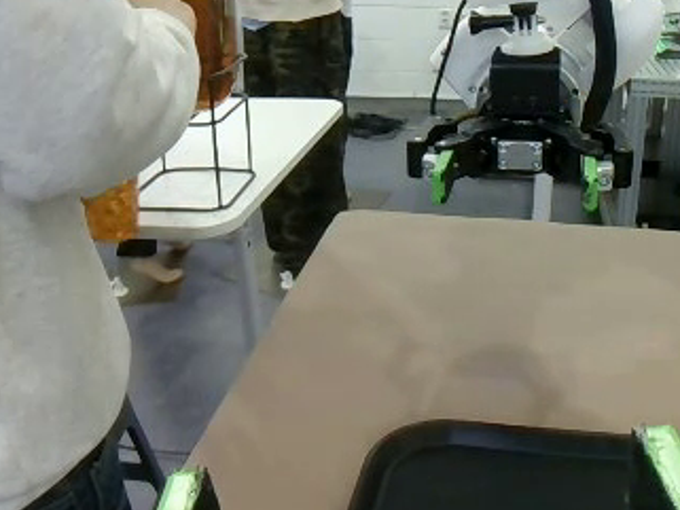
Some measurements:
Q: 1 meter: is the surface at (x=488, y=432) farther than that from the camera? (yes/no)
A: No
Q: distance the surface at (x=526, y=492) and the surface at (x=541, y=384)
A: Best guess: 0.132 meters.
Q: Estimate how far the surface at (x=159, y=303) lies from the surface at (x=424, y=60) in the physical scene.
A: I'd say 2.347 meters.
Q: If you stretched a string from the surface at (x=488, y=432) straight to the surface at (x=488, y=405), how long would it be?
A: My estimate is 0.049 meters.
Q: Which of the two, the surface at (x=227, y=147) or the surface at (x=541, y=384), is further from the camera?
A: The surface at (x=227, y=147) is deeper.
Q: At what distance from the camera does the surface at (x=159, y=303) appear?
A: The depth is 2.453 meters.
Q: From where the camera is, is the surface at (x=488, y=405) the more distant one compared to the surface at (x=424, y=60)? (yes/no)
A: No
